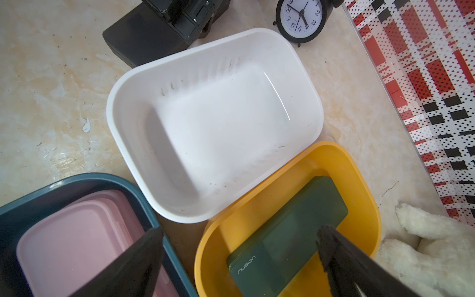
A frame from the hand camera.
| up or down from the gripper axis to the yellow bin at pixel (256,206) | Down. |
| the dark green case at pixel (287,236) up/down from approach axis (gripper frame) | Down 12 cm. |
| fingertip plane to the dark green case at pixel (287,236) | 9 cm. |
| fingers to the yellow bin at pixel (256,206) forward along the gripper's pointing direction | 12 cm. |
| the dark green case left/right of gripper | Right. |
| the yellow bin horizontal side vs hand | Right. |
